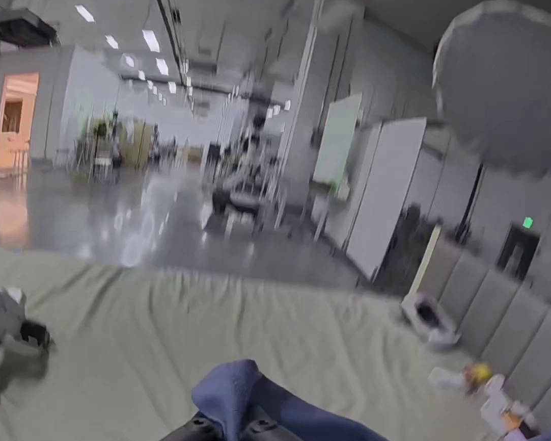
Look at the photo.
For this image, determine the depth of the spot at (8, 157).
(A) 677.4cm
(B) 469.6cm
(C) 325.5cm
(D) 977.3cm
B

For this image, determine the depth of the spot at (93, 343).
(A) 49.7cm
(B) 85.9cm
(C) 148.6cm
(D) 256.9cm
A

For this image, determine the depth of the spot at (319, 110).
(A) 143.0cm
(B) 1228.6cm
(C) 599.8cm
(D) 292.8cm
C

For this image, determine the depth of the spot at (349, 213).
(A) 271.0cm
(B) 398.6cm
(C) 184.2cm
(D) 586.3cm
B

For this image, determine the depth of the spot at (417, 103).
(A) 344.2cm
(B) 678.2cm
B

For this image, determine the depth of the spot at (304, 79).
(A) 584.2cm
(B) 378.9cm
A

